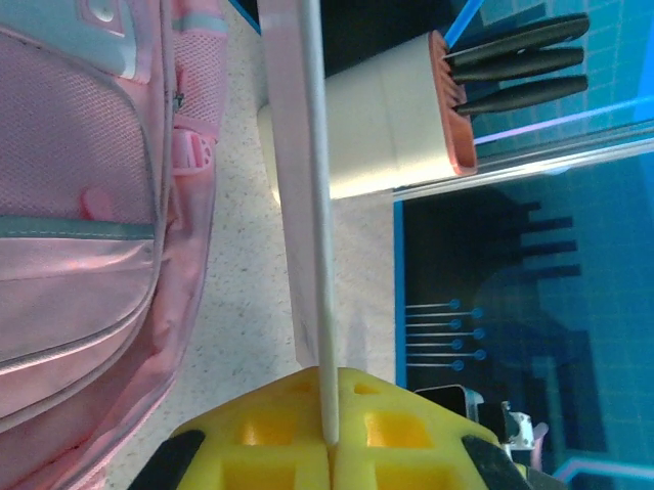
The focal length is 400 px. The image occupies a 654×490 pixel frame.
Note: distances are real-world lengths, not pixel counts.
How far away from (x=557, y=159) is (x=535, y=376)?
1.224 ft

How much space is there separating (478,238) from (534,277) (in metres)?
0.122

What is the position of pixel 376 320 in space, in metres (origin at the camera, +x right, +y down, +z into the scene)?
(0.079, 0.123, 0.646)

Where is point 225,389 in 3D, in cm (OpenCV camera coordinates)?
(-9.0, 12.8, 35.2)

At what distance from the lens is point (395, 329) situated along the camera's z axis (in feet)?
2.501

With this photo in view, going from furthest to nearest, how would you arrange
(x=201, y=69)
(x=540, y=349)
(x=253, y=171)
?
(x=540, y=349) → (x=253, y=171) → (x=201, y=69)

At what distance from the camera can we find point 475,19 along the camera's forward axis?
479 mm

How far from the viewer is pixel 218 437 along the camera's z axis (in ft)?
0.204

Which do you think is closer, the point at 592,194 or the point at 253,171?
the point at 253,171

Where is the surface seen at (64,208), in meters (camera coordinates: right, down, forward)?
(-0.125, -0.018, 0.188)

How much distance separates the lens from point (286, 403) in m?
0.073

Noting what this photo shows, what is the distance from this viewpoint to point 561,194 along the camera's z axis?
70.4cm

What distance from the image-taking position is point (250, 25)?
18.04 inches

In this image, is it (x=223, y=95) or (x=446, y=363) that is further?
(x=446, y=363)

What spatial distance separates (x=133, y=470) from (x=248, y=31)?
1.443ft

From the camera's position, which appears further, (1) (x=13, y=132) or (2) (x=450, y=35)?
(2) (x=450, y=35)

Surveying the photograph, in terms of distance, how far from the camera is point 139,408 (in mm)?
211

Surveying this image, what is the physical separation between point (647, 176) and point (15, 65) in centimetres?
81.0

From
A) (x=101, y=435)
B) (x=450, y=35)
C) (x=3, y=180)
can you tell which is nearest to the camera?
(x=3, y=180)

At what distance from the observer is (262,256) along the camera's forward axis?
421 millimetres

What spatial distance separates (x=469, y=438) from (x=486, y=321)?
2.323 ft

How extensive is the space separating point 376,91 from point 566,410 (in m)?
0.571

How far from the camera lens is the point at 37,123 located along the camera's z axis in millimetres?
181
